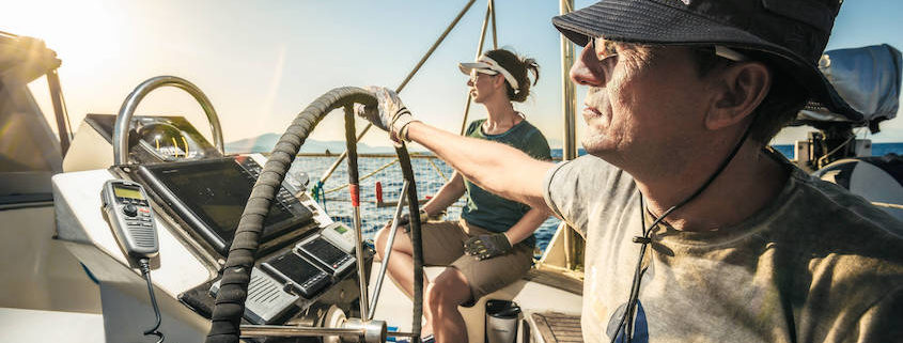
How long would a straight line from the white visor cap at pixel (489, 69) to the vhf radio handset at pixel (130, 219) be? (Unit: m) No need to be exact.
1.3 meters
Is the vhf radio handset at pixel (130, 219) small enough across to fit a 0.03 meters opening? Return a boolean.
False
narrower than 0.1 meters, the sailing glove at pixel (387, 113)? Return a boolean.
True
